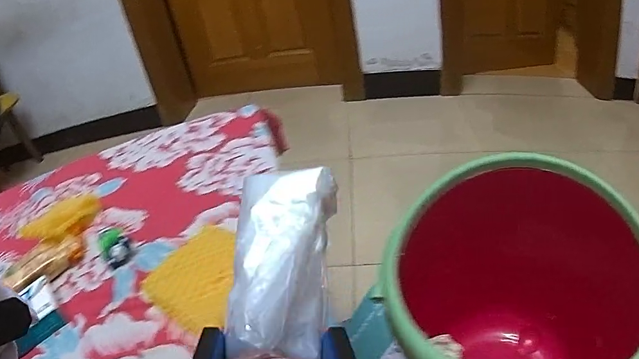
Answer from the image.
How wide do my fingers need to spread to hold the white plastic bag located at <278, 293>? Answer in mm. 30
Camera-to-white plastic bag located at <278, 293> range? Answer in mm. 121
